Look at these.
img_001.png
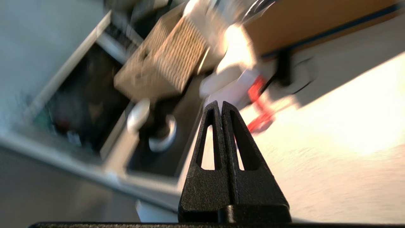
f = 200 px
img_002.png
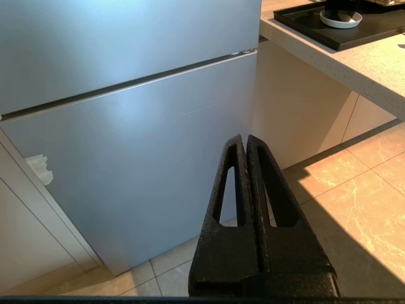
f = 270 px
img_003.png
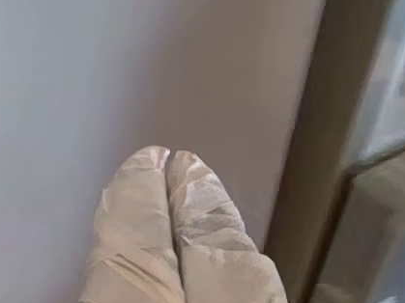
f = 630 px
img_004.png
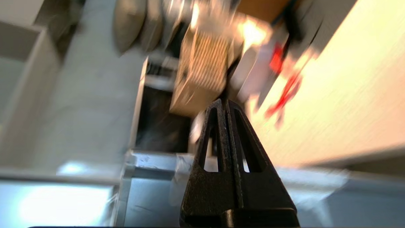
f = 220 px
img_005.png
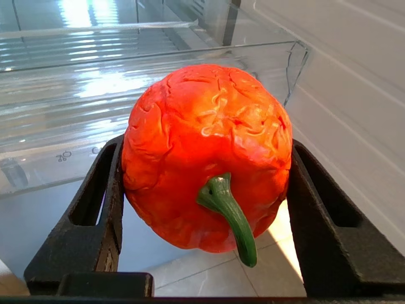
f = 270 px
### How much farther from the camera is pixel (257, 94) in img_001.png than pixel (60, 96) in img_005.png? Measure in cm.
24.7

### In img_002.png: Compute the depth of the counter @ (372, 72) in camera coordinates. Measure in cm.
52.2

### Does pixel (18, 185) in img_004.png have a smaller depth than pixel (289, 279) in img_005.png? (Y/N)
Y

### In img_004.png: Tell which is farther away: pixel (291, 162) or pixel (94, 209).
pixel (94, 209)

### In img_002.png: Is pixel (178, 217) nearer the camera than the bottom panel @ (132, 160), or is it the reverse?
bottom panel @ (132, 160)

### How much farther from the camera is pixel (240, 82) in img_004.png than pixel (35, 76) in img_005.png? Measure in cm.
42.9

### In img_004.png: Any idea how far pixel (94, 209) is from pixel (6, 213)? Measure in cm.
19.4

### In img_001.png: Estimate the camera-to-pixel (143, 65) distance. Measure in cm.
72.2

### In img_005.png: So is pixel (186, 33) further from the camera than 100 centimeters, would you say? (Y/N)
N

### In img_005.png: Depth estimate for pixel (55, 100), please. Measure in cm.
26.5

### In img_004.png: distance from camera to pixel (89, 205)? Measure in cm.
61.7

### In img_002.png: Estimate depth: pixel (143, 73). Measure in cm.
64.8

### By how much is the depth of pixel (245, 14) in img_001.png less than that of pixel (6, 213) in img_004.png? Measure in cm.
12.4

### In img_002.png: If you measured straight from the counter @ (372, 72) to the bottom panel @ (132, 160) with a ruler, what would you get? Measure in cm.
62.2

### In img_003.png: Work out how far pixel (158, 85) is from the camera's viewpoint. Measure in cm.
36.2

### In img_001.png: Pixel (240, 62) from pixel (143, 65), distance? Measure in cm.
34.6

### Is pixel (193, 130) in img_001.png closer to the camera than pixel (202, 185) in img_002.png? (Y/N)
Y

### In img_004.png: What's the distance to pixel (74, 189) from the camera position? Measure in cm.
61.8

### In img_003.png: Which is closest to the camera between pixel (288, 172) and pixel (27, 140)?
pixel (27, 140)

